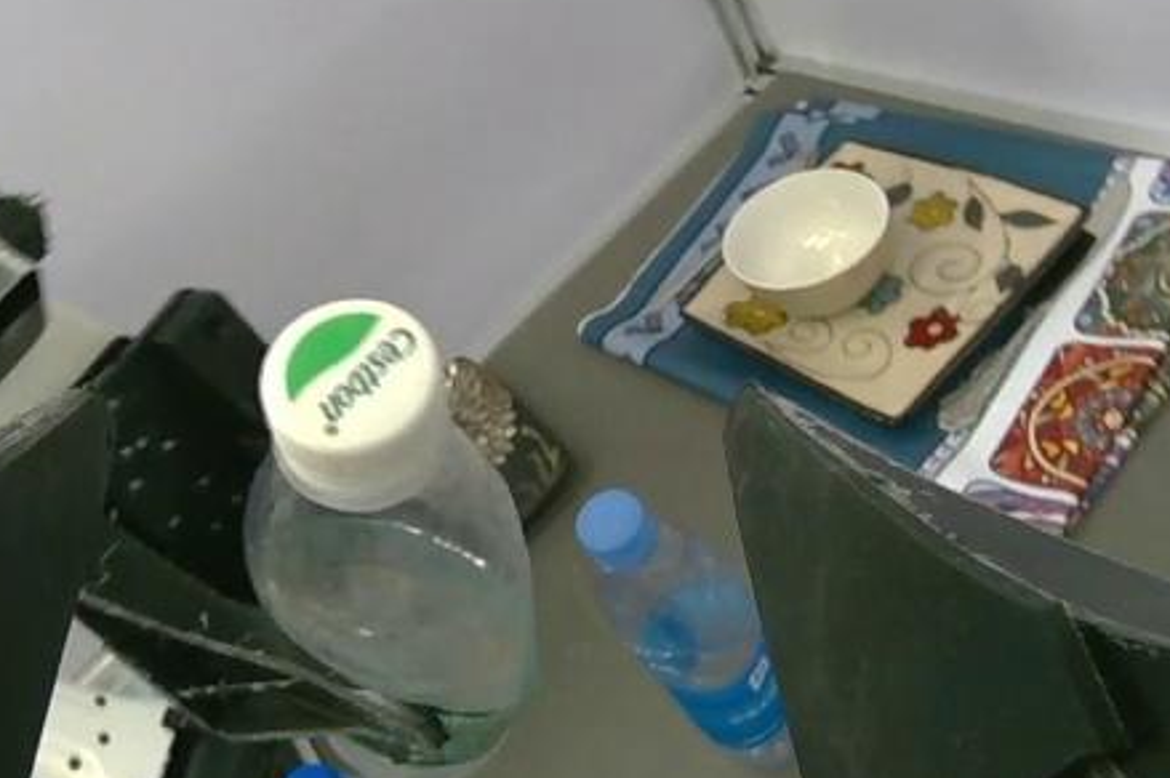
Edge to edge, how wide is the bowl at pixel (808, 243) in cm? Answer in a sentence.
Edge to edge, the bowl at pixel (808, 243) spans 11.5 cm.

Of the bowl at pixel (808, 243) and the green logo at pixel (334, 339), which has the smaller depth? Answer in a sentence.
In the comparison between the bowl at pixel (808, 243) and the green logo at pixel (334, 339), the closer to the camera is the green logo.

